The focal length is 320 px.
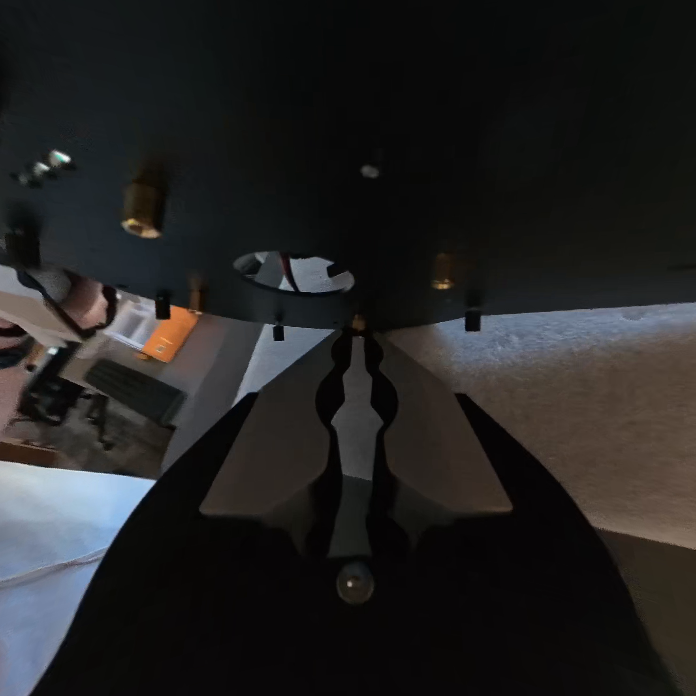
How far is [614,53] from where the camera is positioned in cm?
3.8

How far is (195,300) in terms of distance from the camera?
13.1cm

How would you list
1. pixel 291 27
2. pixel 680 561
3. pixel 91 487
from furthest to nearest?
pixel 91 487 → pixel 680 561 → pixel 291 27

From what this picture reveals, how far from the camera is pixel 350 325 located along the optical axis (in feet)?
0.545

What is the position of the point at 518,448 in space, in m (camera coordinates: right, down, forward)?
(0.042, 0.025, 0.075)

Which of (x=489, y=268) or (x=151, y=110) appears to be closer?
(x=151, y=110)

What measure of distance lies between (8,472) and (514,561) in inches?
14.01

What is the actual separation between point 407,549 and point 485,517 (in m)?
0.075

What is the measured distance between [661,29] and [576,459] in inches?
4.40

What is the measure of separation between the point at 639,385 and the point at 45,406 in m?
2.613

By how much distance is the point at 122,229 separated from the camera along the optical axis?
84mm

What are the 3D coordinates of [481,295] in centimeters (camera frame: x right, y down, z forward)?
(4.8, -1.9, 11.3)

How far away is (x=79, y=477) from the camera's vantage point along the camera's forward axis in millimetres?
272

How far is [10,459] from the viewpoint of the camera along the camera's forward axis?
233.8 cm

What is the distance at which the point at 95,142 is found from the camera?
5.5 centimetres

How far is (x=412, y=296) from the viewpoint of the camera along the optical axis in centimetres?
11.8

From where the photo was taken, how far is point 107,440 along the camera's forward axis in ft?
7.262

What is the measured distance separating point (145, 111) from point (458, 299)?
0.101 m

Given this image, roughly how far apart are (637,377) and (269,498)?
0.128m

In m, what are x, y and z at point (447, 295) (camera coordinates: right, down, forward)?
(0.037, -0.019, 0.115)

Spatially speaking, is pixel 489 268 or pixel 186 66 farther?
pixel 489 268

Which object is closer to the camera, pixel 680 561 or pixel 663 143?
pixel 663 143

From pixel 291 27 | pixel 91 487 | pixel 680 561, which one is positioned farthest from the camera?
pixel 91 487
